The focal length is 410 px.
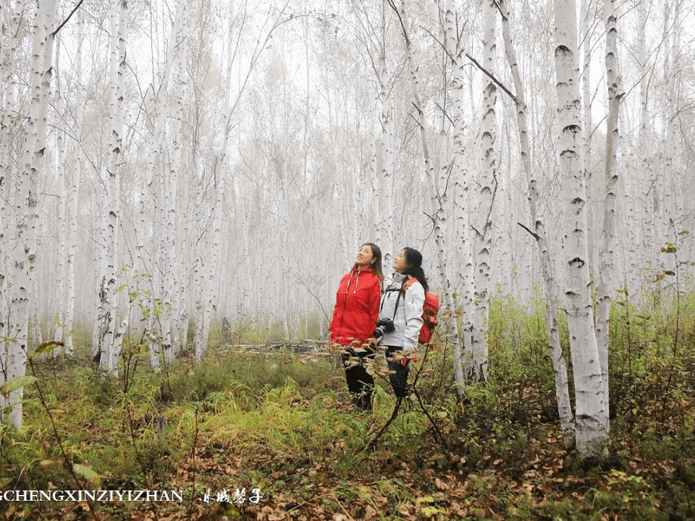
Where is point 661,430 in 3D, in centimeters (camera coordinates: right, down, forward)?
(248, 134, 328)

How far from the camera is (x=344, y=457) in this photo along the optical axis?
335 cm

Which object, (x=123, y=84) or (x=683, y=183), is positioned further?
(x=683, y=183)

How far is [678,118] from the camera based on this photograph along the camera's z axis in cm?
1203

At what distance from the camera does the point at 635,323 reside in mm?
4778

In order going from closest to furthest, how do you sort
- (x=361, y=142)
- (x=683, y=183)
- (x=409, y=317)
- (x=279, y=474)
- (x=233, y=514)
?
1. (x=233, y=514)
2. (x=279, y=474)
3. (x=409, y=317)
4. (x=361, y=142)
5. (x=683, y=183)

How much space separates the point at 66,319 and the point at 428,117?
37.2 ft

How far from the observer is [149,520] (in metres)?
2.52

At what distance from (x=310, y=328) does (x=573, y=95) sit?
14.0 meters

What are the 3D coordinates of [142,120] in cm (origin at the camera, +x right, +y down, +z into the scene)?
(-602, -411, 1172)

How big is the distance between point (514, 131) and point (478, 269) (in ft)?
42.6

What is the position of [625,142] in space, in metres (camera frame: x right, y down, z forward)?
(8.04, -3.40, 11.99)

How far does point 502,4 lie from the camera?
10.7 ft

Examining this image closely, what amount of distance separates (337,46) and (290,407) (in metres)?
12.2

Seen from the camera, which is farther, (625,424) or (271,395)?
(271,395)

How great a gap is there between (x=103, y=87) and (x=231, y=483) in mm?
13890

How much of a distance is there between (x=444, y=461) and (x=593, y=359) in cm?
135

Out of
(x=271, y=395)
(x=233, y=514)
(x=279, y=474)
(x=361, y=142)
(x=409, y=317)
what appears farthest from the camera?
(x=361, y=142)

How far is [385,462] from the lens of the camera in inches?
130

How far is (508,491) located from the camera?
277 centimetres

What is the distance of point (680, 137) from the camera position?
13.8 metres

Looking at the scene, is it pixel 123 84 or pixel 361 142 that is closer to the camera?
pixel 123 84

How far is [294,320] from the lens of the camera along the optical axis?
18136 millimetres
